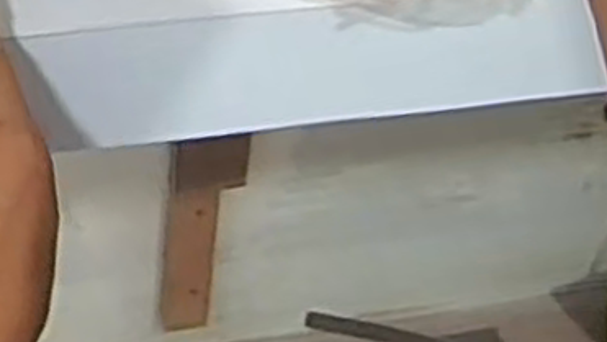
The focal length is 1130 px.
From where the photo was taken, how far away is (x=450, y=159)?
4.088ft

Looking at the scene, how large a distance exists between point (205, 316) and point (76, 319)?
146mm

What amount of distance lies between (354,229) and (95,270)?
0.960 feet

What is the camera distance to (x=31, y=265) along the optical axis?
1.394 ft

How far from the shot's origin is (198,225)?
116.7cm

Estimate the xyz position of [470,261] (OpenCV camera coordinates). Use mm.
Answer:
(187, 103, 1314)

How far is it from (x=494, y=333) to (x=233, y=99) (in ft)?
3.019

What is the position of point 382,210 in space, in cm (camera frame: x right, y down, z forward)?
(8.5, 4.4, 127.3)

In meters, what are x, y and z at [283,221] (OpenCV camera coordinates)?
(-0.022, 0.056, 1.246)

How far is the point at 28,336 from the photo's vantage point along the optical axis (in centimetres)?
42.6

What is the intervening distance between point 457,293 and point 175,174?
39.8 cm

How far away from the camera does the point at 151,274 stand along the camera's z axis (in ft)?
4.051

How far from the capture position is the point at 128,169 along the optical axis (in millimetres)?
1169

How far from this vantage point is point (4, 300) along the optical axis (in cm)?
41.6

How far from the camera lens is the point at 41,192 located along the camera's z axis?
16.87 inches

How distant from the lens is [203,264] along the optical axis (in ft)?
4.000
